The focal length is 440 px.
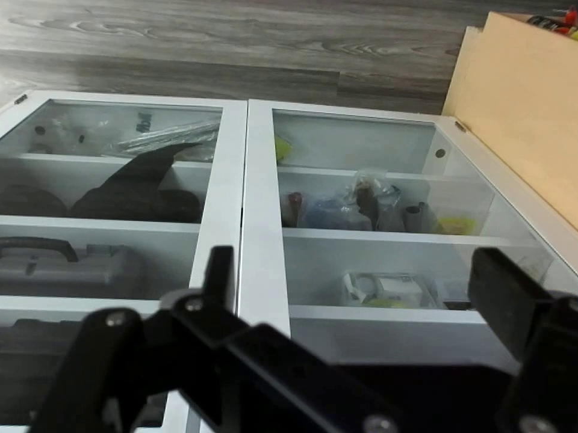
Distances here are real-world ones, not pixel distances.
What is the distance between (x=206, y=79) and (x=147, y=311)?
0.937 m

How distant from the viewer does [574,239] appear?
2.750 ft

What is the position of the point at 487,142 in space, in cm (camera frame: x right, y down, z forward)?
(52.6, -19.6, 119.5)

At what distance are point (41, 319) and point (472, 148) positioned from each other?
41.53 inches

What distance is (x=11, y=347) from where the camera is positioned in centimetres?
56.9

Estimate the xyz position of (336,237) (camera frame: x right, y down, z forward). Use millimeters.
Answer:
(87, 39, 829)

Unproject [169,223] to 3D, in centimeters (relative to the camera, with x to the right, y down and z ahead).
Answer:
(-22.2, 1.3, 81.1)

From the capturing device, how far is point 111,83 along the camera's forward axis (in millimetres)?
1345

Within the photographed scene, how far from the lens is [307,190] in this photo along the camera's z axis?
1.074 metres

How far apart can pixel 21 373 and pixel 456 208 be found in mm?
972

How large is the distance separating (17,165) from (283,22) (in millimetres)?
811

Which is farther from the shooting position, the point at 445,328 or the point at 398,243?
the point at 398,243

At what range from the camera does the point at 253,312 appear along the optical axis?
0.550m

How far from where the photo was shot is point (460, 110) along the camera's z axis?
134.9cm

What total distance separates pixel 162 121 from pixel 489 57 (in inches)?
35.98

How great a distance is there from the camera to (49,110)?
45.91 inches

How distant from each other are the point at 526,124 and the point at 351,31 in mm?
567

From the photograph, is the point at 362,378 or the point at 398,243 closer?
the point at 362,378

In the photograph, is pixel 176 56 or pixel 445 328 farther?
pixel 176 56

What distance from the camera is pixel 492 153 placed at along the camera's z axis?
1159 millimetres

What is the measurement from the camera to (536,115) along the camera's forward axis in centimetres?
100.6

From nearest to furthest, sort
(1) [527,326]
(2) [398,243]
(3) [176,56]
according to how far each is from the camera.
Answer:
1. (1) [527,326]
2. (2) [398,243]
3. (3) [176,56]

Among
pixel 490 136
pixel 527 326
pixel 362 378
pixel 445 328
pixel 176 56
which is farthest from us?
pixel 176 56
